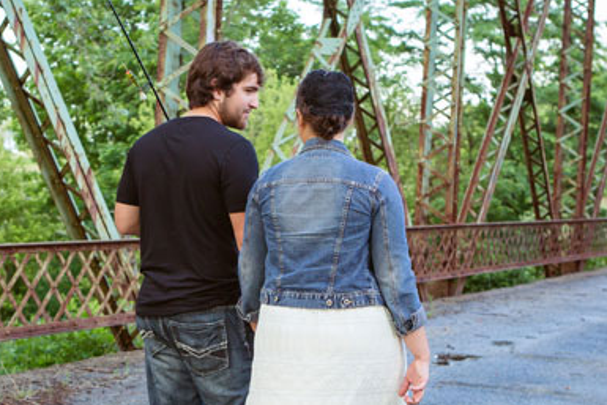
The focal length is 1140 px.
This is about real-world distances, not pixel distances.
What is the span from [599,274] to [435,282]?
21.8 ft

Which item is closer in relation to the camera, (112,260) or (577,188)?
(112,260)

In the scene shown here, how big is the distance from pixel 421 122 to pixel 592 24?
7.92 m

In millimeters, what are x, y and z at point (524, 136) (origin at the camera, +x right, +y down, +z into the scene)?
(3833, -1147, 20593)

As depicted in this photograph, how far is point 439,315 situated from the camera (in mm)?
13801

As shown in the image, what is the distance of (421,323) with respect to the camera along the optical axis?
138 inches

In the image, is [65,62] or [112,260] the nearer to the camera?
[112,260]

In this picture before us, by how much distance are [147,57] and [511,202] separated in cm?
1359

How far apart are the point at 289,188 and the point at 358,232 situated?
0.24 metres

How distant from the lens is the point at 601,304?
1627 centimetres

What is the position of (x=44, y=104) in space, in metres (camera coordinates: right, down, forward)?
(-1.93, -0.74, 8.43)

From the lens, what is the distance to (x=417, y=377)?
3496 millimetres

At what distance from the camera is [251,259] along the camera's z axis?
3.53 m

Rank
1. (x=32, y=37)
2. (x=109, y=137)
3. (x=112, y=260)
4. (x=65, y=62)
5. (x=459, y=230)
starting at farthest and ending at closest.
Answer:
1. (x=109, y=137)
2. (x=65, y=62)
3. (x=459, y=230)
4. (x=112, y=260)
5. (x=32, y=37)

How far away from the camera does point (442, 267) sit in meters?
16.6

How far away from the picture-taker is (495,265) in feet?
60.5

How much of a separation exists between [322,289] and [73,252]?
20.3 ft

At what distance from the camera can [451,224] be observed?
16.7 m

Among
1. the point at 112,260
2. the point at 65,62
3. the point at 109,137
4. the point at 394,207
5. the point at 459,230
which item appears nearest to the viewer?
the point at 394,207

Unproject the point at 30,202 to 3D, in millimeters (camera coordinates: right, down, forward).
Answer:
(-6747, -13, 27807)

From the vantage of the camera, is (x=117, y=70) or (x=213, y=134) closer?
(x=213, y=134)

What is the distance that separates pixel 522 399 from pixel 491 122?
10.4m

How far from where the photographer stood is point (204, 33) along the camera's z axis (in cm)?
984
